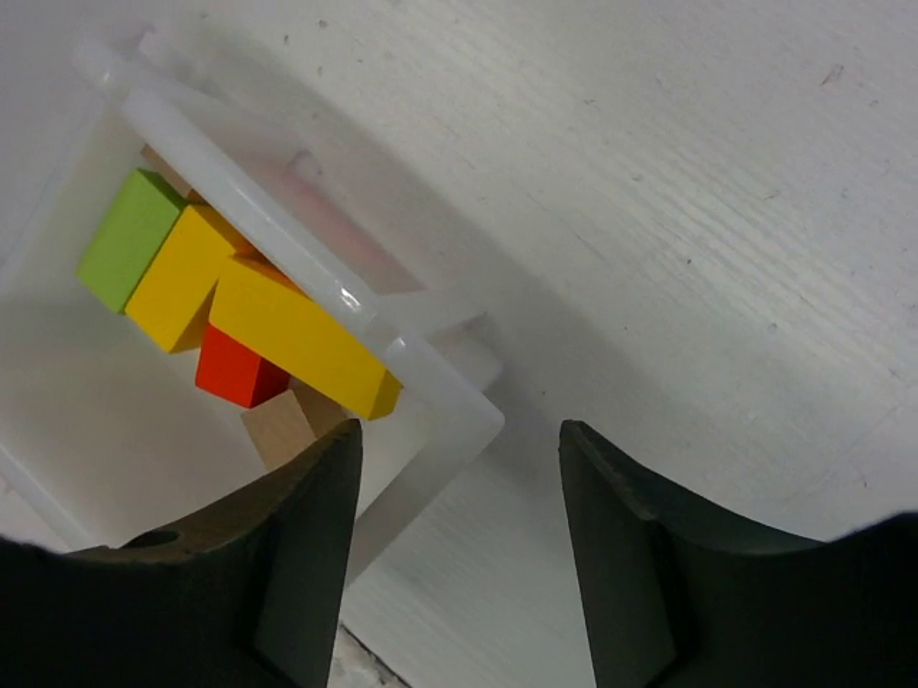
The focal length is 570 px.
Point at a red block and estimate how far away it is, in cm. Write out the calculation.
Location: (237, 370)
Opposite edges: (200, 353), (272, 398)
Apparent size = sqrt((272 - 200)^2 + (398 - 353)^2) = 85 px
Actual size ≈ 3.0 cm
Depth = focal length * actual size / apparent size = 570 * 3.0 / 85 = 20.1 cm
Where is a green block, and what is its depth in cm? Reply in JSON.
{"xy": [129, 237], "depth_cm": 19.9}
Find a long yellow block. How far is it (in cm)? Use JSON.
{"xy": [301, 337], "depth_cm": 18.2}
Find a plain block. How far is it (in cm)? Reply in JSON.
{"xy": [294, 430], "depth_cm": 20.1}
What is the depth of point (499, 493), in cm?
20.7
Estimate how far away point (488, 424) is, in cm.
13.8
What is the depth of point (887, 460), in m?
0.175
